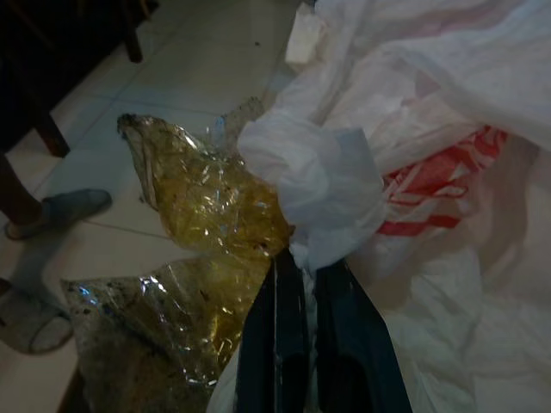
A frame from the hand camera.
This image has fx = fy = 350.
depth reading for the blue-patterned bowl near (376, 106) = Not in view.
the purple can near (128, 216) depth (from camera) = Purple can not visible.
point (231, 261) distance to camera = 10.9 cm.
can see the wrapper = Y.
